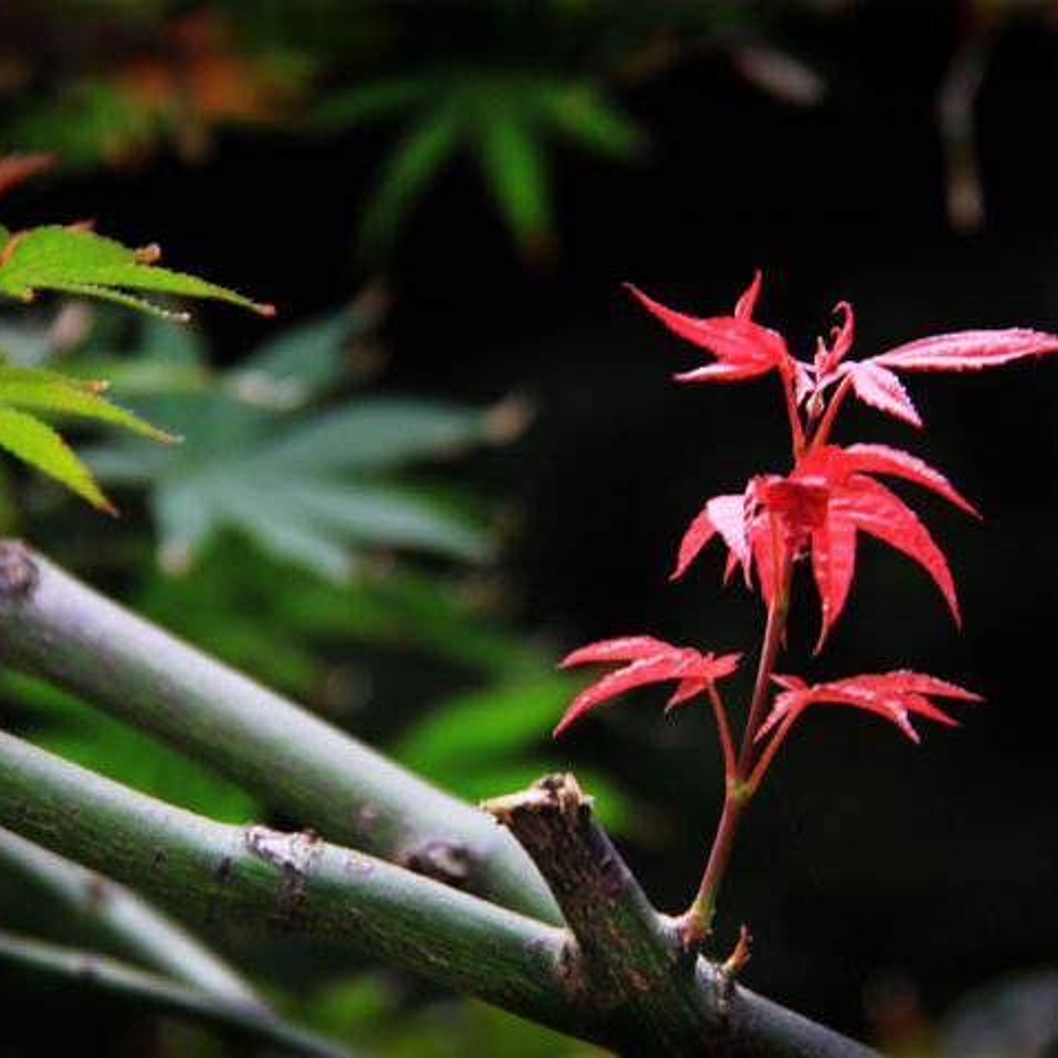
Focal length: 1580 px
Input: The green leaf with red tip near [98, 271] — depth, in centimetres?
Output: Roughly 21.7 centimetres from the viewpoint.
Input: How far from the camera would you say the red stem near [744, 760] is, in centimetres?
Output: Estimated at 20.7 centimetres.
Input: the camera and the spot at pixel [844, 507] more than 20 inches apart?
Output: No
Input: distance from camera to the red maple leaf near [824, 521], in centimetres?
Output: Estimated at 19.9 centimetres.
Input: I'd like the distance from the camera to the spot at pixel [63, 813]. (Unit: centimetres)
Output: I'd say 21.1 centimetres.
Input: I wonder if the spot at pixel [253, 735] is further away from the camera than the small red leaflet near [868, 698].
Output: Yes
